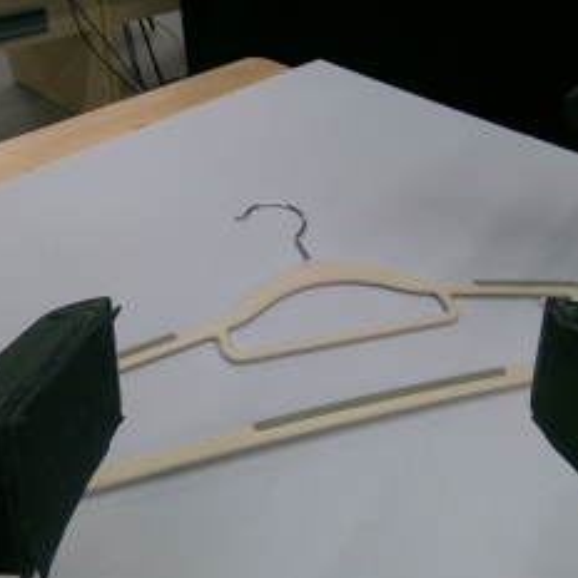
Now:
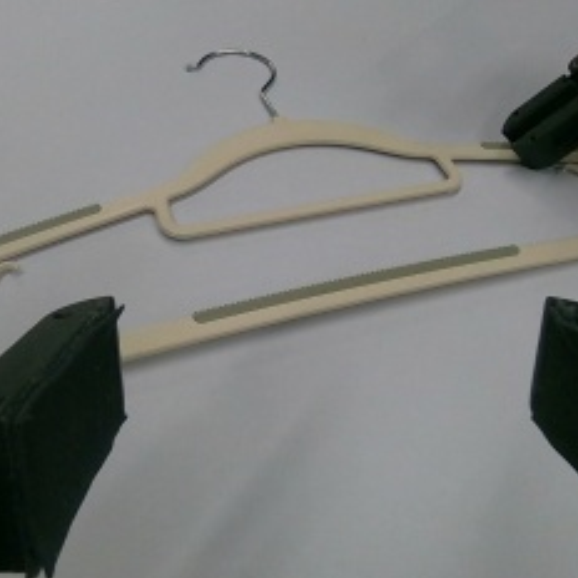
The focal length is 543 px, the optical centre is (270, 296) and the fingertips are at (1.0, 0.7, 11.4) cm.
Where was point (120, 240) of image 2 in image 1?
[192, 362]
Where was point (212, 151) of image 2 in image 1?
[260, 289]
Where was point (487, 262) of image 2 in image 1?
[480, 382]
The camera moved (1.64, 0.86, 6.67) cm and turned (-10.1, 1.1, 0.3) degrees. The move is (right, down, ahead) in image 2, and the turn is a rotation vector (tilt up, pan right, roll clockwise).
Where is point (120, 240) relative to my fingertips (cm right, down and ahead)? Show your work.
Match in image 1: (192, 362)
Lens distortion: small
Without the rotation = (192, 362) rotated by (10.1, -1.1, -0.3) degrees = (182, 266)
Disparity in x = 182 − 120 = 62 px
Pixels from centre = 182 − 270 = -88 px
Depth = (focal length × move right − pixels from centre × move ahead) ÷ disparity = (543 × 1.64 − (-88) × 6.67) ÷ 62 = (890.52 − (-586.96)) ÷ 62 = 1477.48 ÷ 62 = 23.8 cm
Right of the camera = (x − centre x) × depth ÷ focal length = (120 − 270) × 23.8 ÷ 543 = -6.6 cm
Down from the camera = (y − centre y) × depth ÷ focal length = (240 − 296) × 23.8 ÷ 543 = -2.5 cm
From the fingertips = (right, down, depth) − fingertips = (-6.6, -2.5, 23.8) − (1.0, 0.7, 11.4) = (-7.6, -3.2, 12.4) cm
Is that point where the fingertips would close? no
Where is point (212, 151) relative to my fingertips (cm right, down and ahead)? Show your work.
Match in image 1: (260, 289)
Lens distortion: small
Without the rotation = (260, 289) rotated by (10.1, -1.1, -0.3) degrees = (249, 192)
Disparity in y = 192 − 151 = 41 px
Pixels from centre = 192 − 296 = -104 px
Depth = (focal length × move down − pixels from centre × move ahead) ÷ disparity = (543 × 0.86 − (-104) × 6.67) ÷ 41 = (466.98 − (-693.68)) ÷ 41 = 1160.66 ÷ 41 = 28.3 cm
Right of the camera = (x − centre x) × depth ÷ focal length = (212 − 270) × 28.3 ÷ 543 = -3.0 cm
Down from the camera = (y − centre y) × depth ÷ focal length = (151 − 296) × 28.3 ÷ 543 = -7.6 cm
From the fingertips = (right, down, depth) − fingertips = (-3.0, -7.6, 28.3) − (1.0, 0.7, 11.4) = (-4.0, -8.3, 16.9) cm
Is that point where the fingertips would close? no
